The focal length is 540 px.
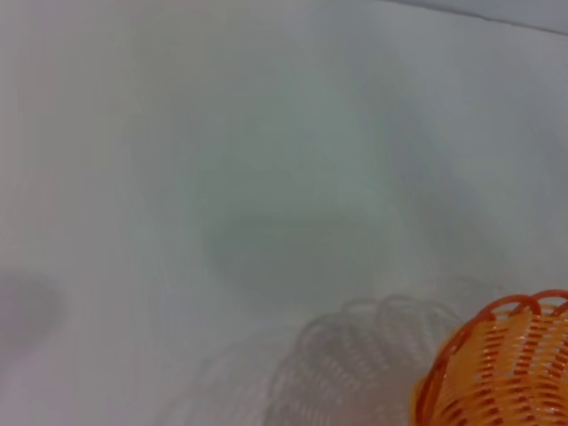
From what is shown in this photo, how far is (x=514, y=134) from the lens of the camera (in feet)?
1.506

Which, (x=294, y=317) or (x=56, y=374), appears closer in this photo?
(x=56, y=374)

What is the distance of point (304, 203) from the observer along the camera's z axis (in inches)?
11.73

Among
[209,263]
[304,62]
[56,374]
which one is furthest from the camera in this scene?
[304,62]

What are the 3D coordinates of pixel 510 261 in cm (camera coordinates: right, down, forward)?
(16.1, 3.2, 37.9)

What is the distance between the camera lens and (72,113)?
0.247 m

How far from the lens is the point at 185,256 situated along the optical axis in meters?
0.245

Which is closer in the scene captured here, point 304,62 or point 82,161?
point 82,161

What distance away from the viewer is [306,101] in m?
0.335

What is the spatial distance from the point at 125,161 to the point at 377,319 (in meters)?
0.153

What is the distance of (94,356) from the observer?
207 mm

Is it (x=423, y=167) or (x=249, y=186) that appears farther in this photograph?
(x=423, y=167)

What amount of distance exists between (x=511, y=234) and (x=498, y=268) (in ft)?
0.130

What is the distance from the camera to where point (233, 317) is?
24.4 centimetres

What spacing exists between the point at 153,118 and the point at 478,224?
0.234 m

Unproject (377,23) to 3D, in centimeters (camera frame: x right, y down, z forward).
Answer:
(7.6, -14.7, 41.7)

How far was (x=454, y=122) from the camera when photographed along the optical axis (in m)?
0.417

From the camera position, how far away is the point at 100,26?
27.7cm

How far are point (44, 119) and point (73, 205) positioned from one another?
0.043 meters

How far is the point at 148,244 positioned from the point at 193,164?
2.04 inches

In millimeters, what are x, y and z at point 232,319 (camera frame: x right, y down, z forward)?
(-21, 47, 244)

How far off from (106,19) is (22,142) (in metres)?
0.090

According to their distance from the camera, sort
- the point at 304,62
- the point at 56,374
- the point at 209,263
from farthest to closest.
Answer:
1. the point at 304,62
2. the point at 209,263
3. the point at 56,374
